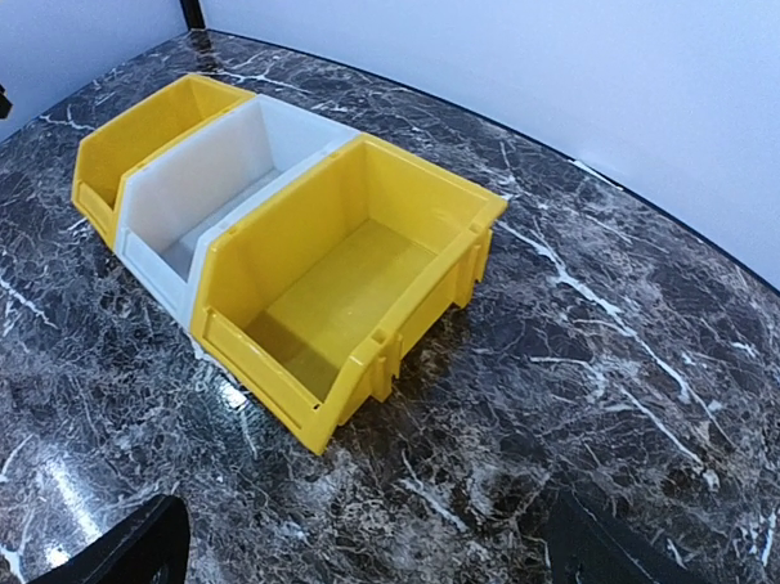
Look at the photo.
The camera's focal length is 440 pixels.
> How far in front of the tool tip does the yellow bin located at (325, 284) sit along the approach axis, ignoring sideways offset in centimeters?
~23 centimeters
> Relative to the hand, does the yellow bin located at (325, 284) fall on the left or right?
left
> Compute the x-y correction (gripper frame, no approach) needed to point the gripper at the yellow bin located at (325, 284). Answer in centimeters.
left 3 centimeters / down 4 centimeters
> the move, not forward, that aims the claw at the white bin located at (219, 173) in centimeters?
left 13 centimeters / up 3 centimeters
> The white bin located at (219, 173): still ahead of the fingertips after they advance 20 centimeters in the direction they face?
yep
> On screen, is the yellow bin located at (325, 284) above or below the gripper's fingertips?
above
